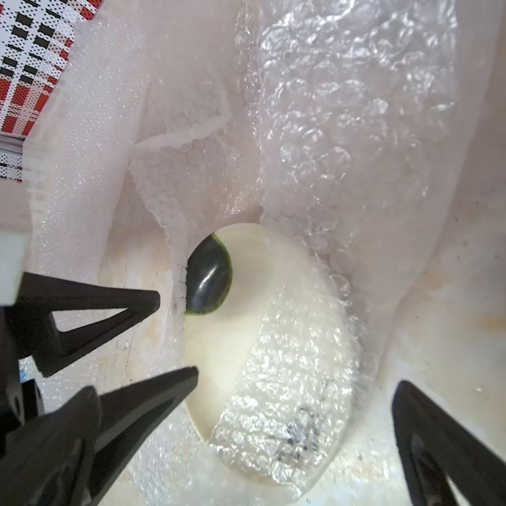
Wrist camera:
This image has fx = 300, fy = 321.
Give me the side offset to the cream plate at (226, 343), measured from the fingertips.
1.1 centimetres to the left

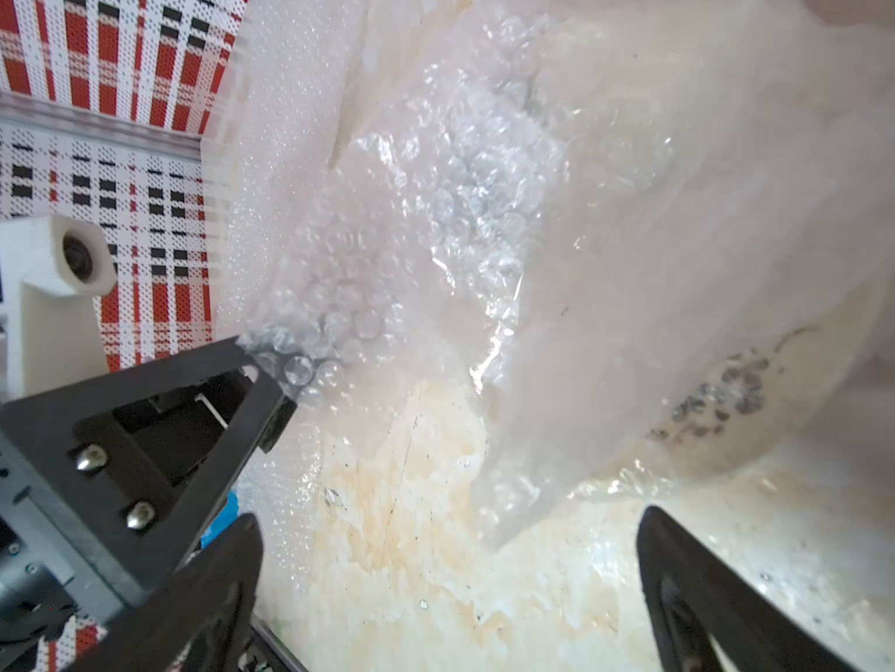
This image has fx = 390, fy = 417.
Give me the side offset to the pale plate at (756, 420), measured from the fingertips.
9.3 centimetres to the right

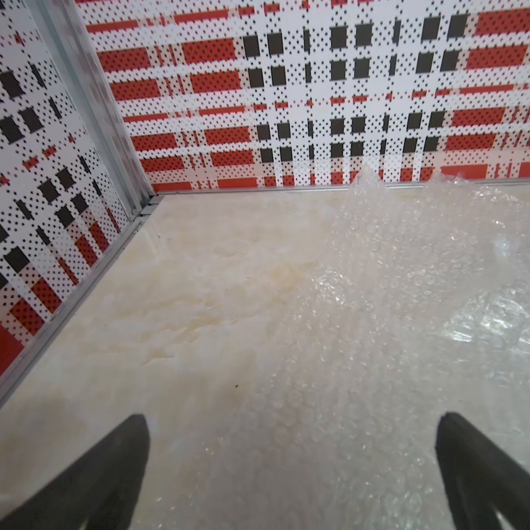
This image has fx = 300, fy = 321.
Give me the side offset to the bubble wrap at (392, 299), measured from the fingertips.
9.2 centimetres to the right

